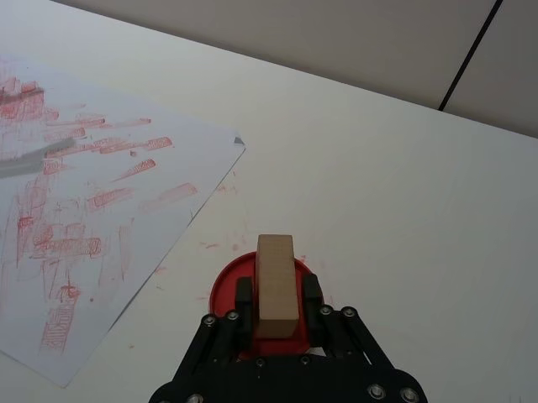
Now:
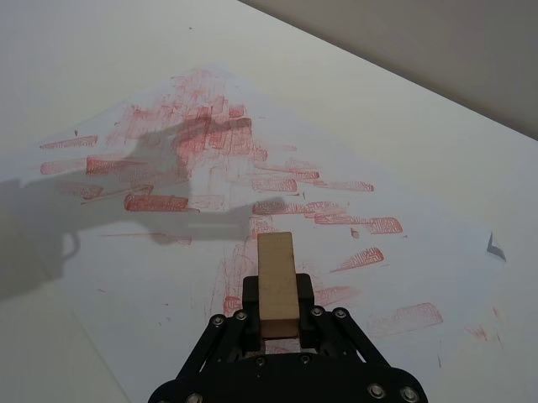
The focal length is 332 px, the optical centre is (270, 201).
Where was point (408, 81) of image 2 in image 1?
[186, 44]
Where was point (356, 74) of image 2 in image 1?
[142, 44]
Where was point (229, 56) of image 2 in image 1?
[19, 46]
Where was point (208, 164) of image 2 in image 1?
[0, 130]
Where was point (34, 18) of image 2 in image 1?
out of view
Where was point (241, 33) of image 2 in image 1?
[33, 26]
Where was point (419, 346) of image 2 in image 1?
[181, 212]
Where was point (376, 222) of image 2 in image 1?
[151, 143]
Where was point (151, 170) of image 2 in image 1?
out of view
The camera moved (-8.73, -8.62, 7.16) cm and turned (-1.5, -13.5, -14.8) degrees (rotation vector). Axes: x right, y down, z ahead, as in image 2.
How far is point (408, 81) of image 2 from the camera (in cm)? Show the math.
In image 1: (186, 44)
Lens distortion: small
Corrected for the turn = (186, 44) rotated by (1.5, 13.5, 14.8) degrees = (308, 30)
Parallax in x = 308 − 408 = -100 px
Pixels from centre = 308 − 270 = 38 px
Depth = (focal length × move right − pixels from centre × move ahead) ÷ parallax = (332 × (-8.73) − 38 × 7.16) ÷ (-100) = (-2898.36 − 272.08) ÷ (-100) = -3170.44 ÷ (-100) = 31.7 cm
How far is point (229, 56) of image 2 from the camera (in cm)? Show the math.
In image 1: (19, 46)
Lens distortion: small
Corrected for the turn = (19, 46) rotated by (1.5, 13.5, 14.8) degrees = (163, 11)
Parallax in x = 163 − 229 = -66 px
Pixels from centre = 163 − 270 = -107 px
Depth = (focal length × move right − pixels from centre × move ahead) ÷ parallax = (332 × (-8.73) − (-107) × 7.16) ÷ (-66) = (-2898.36 − (-766.12)) ÷ (-66) = -2132.24 ÷ (-66) = 32.3 cm
